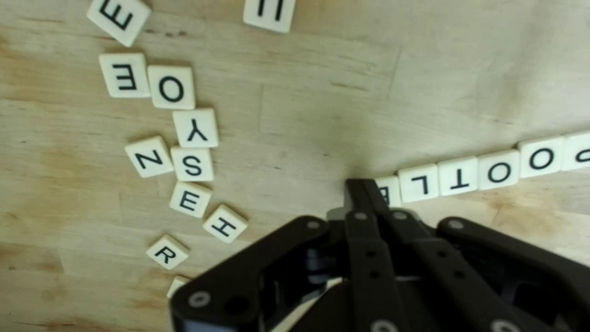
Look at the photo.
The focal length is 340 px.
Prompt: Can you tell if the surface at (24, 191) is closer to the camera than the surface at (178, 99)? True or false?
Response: false

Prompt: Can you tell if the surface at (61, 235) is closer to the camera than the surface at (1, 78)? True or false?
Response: false

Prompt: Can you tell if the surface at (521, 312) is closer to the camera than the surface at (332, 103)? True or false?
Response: true

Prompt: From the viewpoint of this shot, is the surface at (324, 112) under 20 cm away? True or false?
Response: true

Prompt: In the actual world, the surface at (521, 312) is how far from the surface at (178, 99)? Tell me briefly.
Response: Just about 14.1 cm.

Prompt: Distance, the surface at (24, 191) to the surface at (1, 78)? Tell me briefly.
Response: It comes to 6.2 cm.

